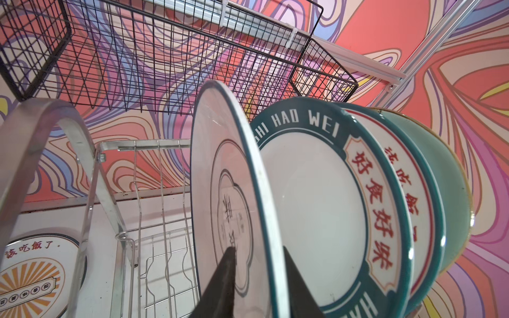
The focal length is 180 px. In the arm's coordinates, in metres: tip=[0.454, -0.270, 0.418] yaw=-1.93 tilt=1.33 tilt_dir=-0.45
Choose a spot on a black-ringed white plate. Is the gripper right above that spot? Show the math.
Black-ringed white plate: at (343, 217)
Spot straight below the gripper: (246, 268)
Error right in the picture ≈ 0.069 m
Error up in the picture ≈ 0.035 m
Picture right, in the arm's axes = (cos(yaw), sin(yaw)) = (cos(-1.93), sin(-1.93)) = (-0.352, -0.936)
Picture up, in the arm's axes = (-sin(yaw), cos(yaw)) = (0.936, -0.352)
Move = error right × picture right + error up × picture up = 0.069 × (-0.352, -0.936) + 0.035 × (0.936, -0.352) = (0.008, -0.077) m
Target = tip + move = (0.454, -0.270) + (0.008, -0.077) = (0.462, -0.347) m
Distance to move = √(0.008² + (-0.077)²) = 0.077 m
Lined up (within 0.02 m)? 0.077 ≥ 0.02, so no
